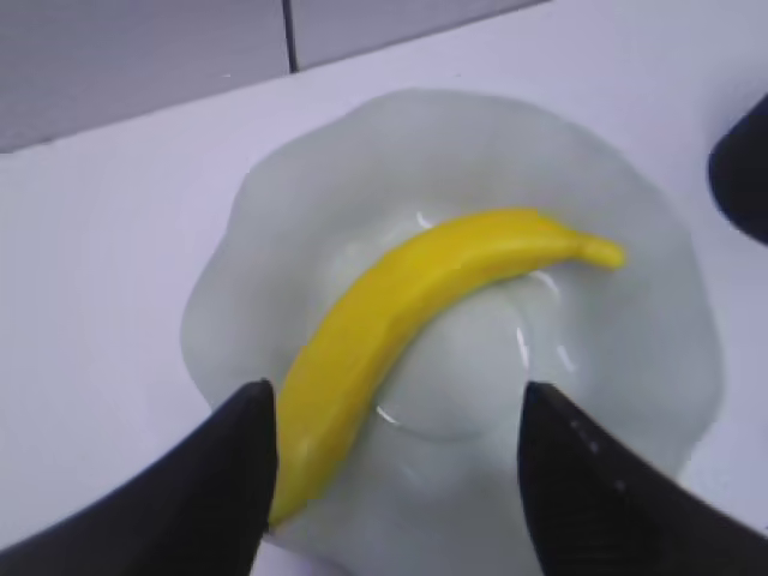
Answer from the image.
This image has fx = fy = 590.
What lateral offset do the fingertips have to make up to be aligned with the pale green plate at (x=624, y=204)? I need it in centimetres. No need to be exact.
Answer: Right by 10 cm
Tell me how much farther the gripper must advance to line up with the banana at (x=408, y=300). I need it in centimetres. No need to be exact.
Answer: Around 12 cm
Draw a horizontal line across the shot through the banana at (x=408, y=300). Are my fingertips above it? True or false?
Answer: False
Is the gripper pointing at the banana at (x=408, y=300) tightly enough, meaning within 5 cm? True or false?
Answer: True
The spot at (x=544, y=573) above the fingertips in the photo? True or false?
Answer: False
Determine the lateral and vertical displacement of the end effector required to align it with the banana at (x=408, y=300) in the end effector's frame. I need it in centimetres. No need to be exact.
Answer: Right by 1 cm, down by 3 cm
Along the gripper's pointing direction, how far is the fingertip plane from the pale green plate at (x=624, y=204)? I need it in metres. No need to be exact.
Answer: Around 0.16 m
